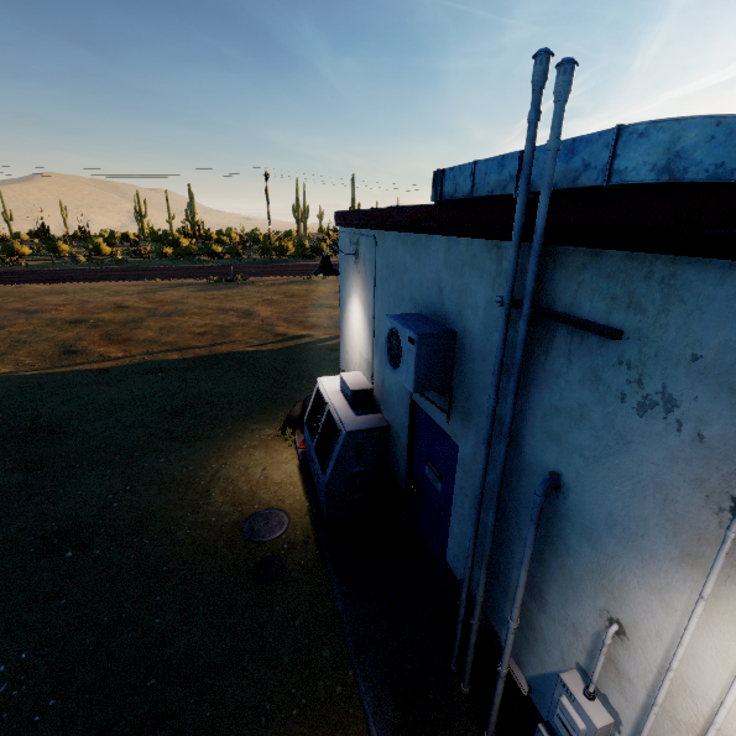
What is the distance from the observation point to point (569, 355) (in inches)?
89.8

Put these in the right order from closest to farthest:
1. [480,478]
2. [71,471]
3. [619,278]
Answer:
[619,278], [480,478], [71,471]

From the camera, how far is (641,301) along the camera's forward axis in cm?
184

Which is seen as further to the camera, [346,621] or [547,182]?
[346,621]

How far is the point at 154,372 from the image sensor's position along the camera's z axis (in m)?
12.0

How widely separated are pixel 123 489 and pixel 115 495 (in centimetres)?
18

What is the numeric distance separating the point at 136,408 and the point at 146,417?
59cm

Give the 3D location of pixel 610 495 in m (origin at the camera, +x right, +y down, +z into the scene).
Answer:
(1.29, 0.68, 2.09)

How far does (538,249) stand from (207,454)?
7216mm

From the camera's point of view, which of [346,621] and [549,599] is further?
[346,621]

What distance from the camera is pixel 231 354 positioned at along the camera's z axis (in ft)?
44.4

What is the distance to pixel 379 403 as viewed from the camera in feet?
19.2

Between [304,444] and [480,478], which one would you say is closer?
[480,478]

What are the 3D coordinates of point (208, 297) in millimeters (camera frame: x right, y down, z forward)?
(-9021, -3985, 22533)

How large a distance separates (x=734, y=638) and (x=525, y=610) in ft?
4.94

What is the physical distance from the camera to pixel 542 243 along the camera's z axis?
7.52 ft

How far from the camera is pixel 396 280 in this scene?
478cm

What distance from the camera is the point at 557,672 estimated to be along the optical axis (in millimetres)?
2596

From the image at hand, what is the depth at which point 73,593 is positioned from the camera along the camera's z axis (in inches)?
193

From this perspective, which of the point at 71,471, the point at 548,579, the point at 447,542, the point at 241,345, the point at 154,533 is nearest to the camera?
the point at 548,579

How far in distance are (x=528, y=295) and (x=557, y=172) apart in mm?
1886

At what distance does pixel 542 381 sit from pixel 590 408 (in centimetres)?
39

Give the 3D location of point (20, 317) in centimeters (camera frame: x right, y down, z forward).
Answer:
(-1579, -230, 1816)
